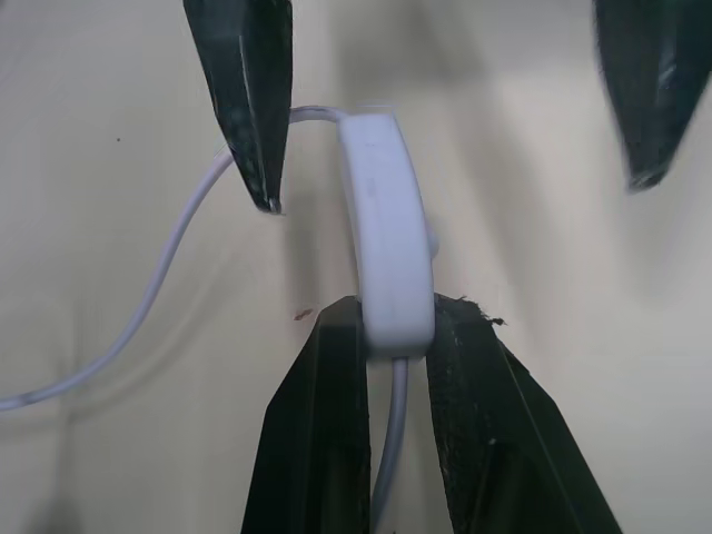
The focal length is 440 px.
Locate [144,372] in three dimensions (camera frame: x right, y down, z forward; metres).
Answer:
(-0.078, 0.038, 0.160)

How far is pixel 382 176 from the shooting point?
3.40 inches

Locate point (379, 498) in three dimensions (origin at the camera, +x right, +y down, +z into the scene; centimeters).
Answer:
(0.5, 4.7, 8.9)

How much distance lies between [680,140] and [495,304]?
77 mm

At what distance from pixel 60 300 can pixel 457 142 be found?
0.181 m

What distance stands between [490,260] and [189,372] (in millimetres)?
112

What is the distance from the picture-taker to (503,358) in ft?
0.228

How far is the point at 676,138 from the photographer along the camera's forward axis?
0.233ft

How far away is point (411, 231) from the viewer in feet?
0.266

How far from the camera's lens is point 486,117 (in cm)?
17.9

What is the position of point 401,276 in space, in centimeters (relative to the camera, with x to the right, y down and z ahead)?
(0.8, 0.1, 7.8)

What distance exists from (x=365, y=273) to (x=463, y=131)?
121mm

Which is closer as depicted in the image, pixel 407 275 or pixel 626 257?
pixel 407 275

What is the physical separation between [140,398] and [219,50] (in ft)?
0.424

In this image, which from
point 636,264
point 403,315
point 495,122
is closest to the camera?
point 403,315

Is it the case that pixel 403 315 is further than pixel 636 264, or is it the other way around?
pixel 636 264

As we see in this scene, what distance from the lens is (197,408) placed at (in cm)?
14.9

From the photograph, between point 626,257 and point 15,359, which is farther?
point 15,359

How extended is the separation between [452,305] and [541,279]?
0.074 m

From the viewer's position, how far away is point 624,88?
0.262 feet

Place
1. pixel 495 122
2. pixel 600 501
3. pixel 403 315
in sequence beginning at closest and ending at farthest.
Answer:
pixel 600 501
pixel 403 315
pixel 495 122

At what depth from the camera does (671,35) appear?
0.230ft

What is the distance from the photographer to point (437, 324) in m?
0.077
